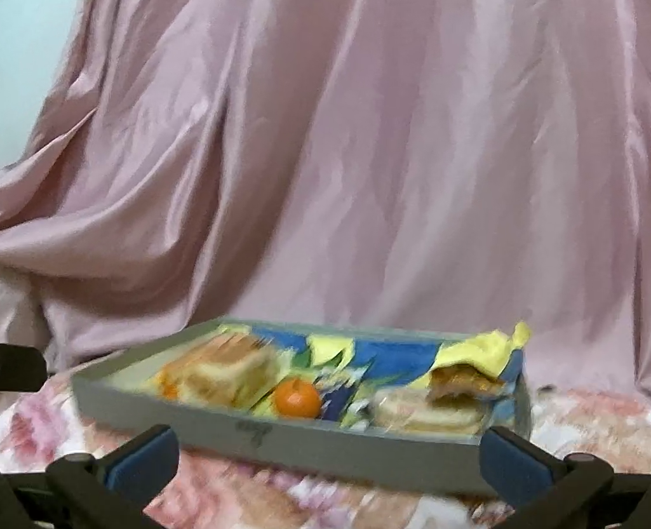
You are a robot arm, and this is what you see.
(1) Am I right that the wrapped sandwich-like pack seen at (228, 371) is closer to the camera than the round pale wrapped cake seen at (425, 412), or not?
A: Yes B: No
Solution: B
(2) How far is the pink satin sheet seen at (387, 129) from me, looking through this camera?
A: 1253 mm B: 871 mm C: 605 mm
Solution: C
(3) From where the camera stands, is the brown foil packet seen at (463, 380) or the spot at (448, 329) closer?
A: the brown foil packet seen at (463, 380) B: the spot at (448, 329)
Solution: A
(4) I'm wondering how far the brown foil packet seen at (463, 380) is from the pink satin sheet seen at (387, 129).
A: 643 mm B: 1702 mm C: 1046 mm D: 396 mm
Solution: D
(5) Which of these two is further from the camera: the shallow grey box seen at (298, 441), the spot at (408, 210)?
A: the shallow grey box seen at (298, 441) B: the spot at (408, 210)
Solution: B
(6) How far off is the spot at (586, 61) from whoever took this picture?
A: 259 mm B: 508 mm C: 998 mm
Solution: B
(7) Between the shallow grey box seen at (298, 441) and the wrapped sandwich-like pack seen at (228, 371), what's the distance?
A: 91 mm B: 371 mm C: 751 mm D: 184 mm
Solution: A
